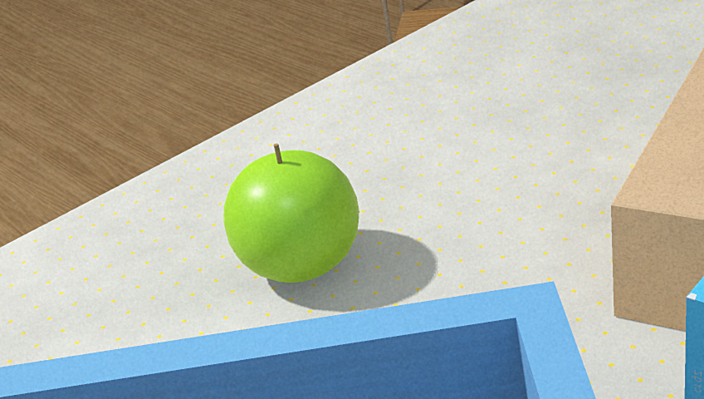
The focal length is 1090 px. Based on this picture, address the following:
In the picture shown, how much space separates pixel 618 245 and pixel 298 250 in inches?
5.81

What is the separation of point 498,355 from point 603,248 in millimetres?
306

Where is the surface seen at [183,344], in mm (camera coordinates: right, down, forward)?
(-38, 33, 246)

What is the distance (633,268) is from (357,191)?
189 mm

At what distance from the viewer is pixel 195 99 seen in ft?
7.124

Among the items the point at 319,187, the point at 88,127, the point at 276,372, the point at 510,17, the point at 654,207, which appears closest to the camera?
the point at 276,372

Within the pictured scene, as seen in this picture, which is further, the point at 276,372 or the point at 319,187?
the point at 319,187

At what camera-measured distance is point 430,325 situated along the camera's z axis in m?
0.239

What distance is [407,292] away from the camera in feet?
1.734

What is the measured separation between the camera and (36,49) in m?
2.521

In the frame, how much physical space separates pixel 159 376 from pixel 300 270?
11.15 inches

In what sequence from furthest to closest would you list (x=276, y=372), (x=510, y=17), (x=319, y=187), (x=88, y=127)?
(x=88, y=127)
(x=510, y=17)
(x=319, y=187)
(x=276, y=372)

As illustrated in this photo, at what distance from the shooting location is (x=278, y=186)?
0.515m

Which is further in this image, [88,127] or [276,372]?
[88,127]

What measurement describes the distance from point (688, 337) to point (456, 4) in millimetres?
2186

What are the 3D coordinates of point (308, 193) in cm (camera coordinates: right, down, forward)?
(-2.1, -0.3, 51.4)

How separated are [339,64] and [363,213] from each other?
1.638 meters

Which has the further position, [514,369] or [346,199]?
[346,199]

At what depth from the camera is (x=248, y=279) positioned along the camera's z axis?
55.7 centimetres

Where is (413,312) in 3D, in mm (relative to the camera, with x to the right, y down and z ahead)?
(14, 25, 243)

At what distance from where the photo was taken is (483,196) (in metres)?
0.589

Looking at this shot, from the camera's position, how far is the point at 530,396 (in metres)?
0.231

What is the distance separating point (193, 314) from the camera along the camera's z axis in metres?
0.539
